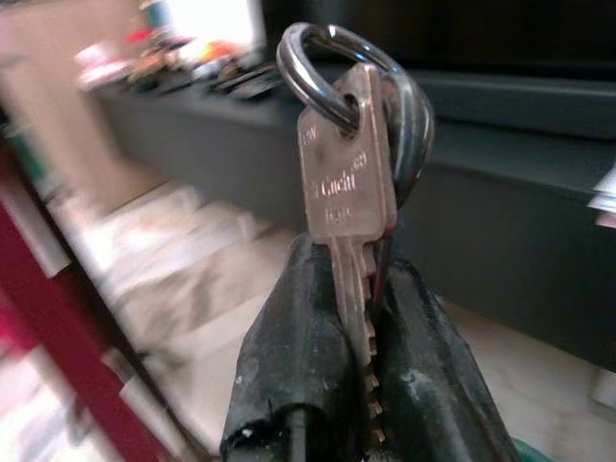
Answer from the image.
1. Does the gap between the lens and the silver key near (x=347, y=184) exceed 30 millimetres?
Yes
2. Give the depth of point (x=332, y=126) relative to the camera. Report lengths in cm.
Approximately 7.0 centimetres.
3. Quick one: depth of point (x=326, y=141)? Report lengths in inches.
Approximately 2.8 inches.
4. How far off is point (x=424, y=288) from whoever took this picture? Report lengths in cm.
The camera is 7.1 centimetres from point (x=424, y=288).
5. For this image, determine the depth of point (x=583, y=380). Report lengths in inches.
I'd estimate 33.4 inches.
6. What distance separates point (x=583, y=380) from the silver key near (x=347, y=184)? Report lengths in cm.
That's roughly 104.7 centimetres.
